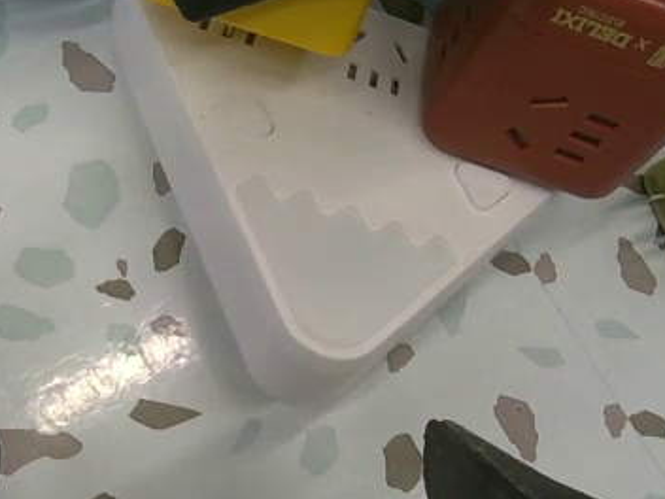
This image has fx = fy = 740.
[INFO] the point at (622, 394) camera distance: 239 mm
[INFO] which farther the point at (522, 384) or the point at (288, 492): The point at (522, 384)
[INFO] depth reading for the point at (265, 462): 197 mm
[INFO] depth at the point at (380, 180): 191 mm
